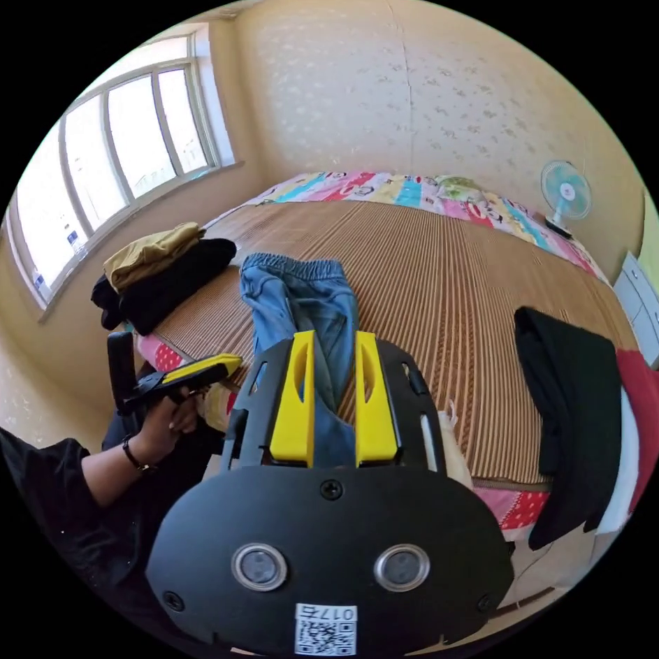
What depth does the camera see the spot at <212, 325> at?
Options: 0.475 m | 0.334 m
0.334 m

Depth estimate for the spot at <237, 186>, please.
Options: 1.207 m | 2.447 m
1.207 m

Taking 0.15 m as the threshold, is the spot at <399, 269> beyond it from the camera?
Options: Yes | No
Yes

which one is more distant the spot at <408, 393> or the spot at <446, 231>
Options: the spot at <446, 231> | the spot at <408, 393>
the spot at <446, 231>

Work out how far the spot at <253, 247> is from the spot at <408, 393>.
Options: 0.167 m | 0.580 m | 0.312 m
0.580 m

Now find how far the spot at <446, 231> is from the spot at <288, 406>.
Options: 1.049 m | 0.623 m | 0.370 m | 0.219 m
0.623 m

